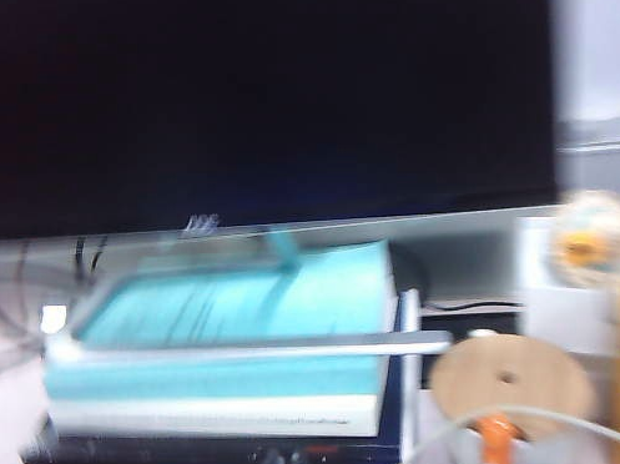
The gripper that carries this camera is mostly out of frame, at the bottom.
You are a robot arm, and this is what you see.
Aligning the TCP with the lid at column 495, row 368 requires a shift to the right.
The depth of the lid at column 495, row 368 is 0.39 meters.
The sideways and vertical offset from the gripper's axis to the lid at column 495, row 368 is 0.11 meters right and 0.20 meters down.
